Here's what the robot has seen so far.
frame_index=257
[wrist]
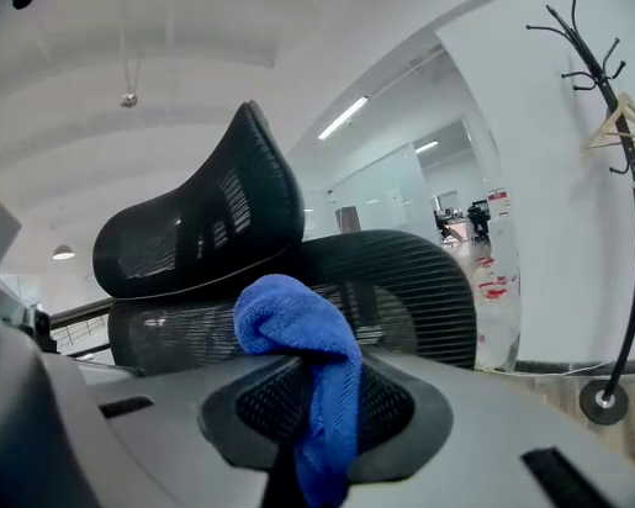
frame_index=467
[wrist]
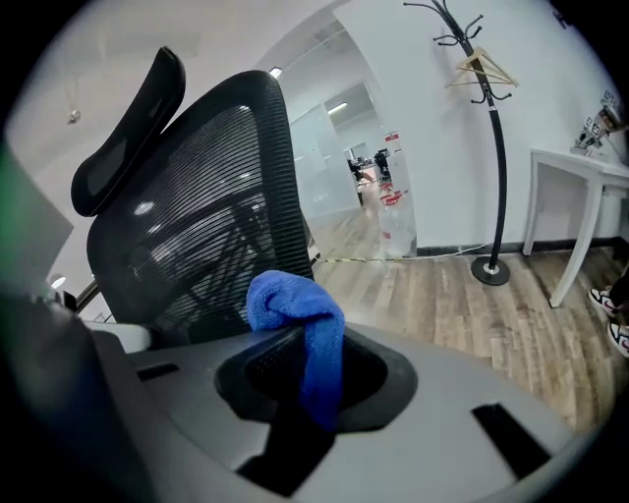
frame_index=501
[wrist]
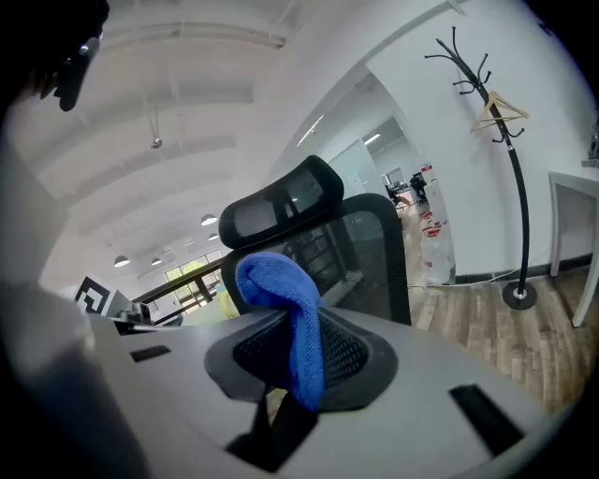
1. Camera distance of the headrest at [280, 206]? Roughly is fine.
0.37 metres or so.
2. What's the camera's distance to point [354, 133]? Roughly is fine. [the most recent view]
Somewhere near 2.74 metres.
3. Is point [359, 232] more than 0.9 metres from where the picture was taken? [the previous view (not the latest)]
Yep
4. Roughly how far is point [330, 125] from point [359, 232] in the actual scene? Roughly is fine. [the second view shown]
Roughly 2.32 metres.
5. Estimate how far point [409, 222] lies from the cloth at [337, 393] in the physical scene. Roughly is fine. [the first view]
It's about 3.37 metres.
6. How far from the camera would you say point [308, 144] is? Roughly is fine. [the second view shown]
Around 2.90 metres.
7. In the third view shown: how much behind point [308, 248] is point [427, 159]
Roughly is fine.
Point [427, 159] is 1.21 metres farther back.
